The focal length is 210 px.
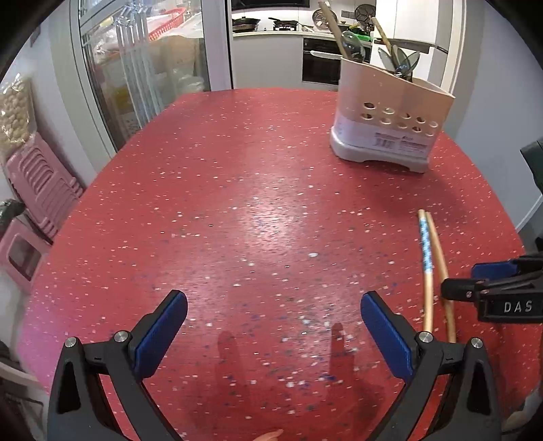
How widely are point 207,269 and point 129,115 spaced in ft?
2.918

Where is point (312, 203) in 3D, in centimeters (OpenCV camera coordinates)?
(3.8, -2.8, 20.8)

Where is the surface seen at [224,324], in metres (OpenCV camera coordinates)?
(-0.036, 0.067, 0.137)

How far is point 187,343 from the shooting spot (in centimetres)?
12.7

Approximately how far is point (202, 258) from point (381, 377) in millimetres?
173

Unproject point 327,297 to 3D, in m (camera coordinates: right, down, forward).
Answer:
(0.040, 0.050, 0.149)

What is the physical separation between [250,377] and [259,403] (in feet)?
0.067

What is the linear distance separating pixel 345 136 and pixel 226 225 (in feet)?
0.599

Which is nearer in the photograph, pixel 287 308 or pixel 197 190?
pixel 287 308

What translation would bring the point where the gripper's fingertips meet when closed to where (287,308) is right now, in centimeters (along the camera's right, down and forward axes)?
(1.0, 2.1, 1.5)

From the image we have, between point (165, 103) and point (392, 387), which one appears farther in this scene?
point (165, 103)

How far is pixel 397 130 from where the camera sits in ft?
0.670

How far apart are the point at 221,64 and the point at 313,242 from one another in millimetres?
590

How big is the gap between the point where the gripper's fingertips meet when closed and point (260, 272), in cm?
3.4

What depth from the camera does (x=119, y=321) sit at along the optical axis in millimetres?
131

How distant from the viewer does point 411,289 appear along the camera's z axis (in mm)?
148

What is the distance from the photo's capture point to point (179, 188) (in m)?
0.227

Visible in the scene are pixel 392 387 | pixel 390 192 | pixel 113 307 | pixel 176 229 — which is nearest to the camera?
pixel 392 387

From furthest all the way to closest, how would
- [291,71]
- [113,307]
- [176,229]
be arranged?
[291,71] > [176,229] > [113,307]

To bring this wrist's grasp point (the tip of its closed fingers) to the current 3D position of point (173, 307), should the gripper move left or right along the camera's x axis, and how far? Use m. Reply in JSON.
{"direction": "left", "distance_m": 0.050}

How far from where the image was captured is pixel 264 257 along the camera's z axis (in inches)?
6.75

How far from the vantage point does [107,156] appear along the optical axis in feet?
2.503

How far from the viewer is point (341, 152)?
250 millimetres

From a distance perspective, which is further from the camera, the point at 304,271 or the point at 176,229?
the point at 176,229

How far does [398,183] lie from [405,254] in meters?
0.112

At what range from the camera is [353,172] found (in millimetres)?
242

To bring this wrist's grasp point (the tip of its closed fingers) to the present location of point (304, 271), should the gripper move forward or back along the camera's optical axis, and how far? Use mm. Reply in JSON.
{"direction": "forward", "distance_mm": 33}
